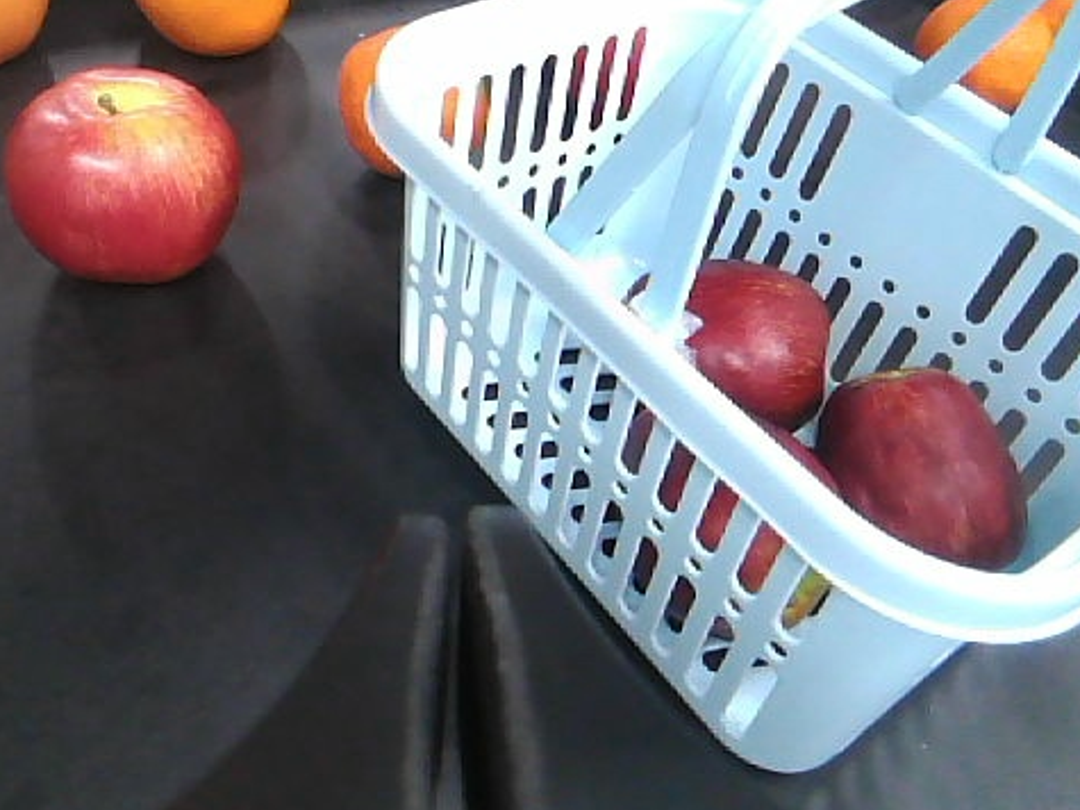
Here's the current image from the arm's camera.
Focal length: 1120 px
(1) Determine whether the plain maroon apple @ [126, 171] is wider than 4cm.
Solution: yep
